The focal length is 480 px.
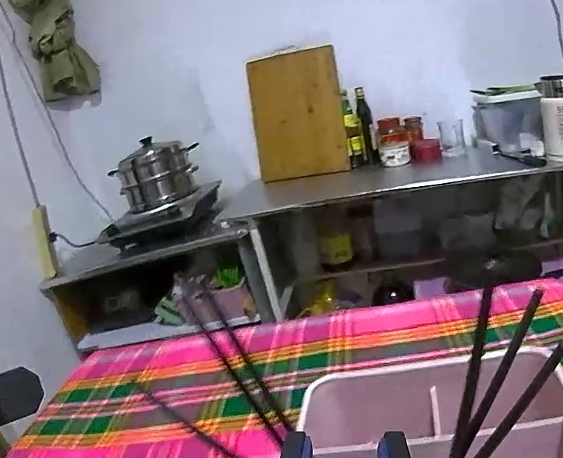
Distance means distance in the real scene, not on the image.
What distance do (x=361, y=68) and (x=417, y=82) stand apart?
194 millimetres

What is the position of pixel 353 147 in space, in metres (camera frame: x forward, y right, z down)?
(1.610, 0.238, -0.281)

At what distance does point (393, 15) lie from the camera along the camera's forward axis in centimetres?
151.7

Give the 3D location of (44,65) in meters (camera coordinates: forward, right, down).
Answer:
(1.617, -0.912, -0.665)

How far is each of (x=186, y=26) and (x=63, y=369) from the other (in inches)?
50.19

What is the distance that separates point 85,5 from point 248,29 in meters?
0.678

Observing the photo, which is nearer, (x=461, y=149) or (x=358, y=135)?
(x=461, y=149)

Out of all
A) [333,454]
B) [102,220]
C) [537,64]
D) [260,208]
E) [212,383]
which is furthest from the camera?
[102,220]

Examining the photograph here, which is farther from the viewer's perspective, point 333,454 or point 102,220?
point 102,220

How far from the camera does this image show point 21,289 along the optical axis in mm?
1360

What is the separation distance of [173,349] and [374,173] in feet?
3.150

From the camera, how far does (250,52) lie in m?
1.641

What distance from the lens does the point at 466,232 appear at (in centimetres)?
153.3

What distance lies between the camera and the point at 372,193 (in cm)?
123.2

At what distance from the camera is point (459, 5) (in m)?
1.460

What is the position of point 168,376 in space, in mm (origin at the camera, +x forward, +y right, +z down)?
(620, -158, 195)

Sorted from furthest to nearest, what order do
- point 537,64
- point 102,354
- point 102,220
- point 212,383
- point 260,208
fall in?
point 102,220 → point 537,64 → point 260,208 → point 102,354 → point 212,383

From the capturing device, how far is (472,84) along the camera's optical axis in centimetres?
152.9

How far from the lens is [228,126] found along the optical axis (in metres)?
1.731

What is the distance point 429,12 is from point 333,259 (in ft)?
3.074

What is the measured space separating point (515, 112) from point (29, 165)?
1.569 meters

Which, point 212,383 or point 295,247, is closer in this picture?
point 212,383

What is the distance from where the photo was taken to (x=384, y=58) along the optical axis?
1.564m
